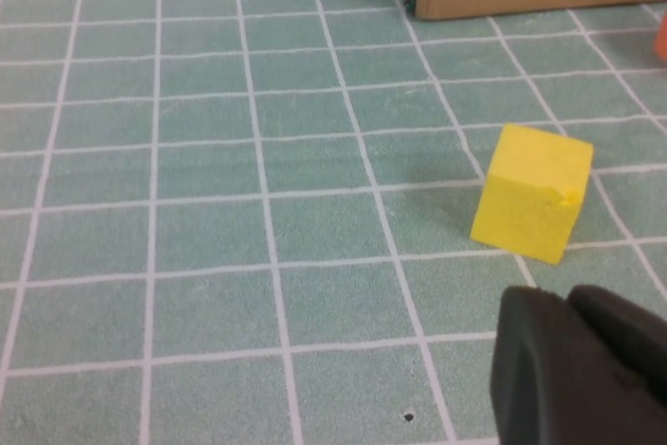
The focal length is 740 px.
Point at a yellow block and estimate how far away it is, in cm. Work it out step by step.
Location: (533, 204)
Edges: (516, 253), (551, 133)
Apparent size = sqrt((551 - 516)**2 + (253 - 133)**2) = 125 px
Real size ~ 4.9 cm
Distance from the camera = focal length * real size / apparent size = 740 * 4.9 / 125 = 29.0 cm
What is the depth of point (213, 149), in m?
0.348
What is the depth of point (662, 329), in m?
0.093
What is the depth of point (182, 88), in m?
0.386
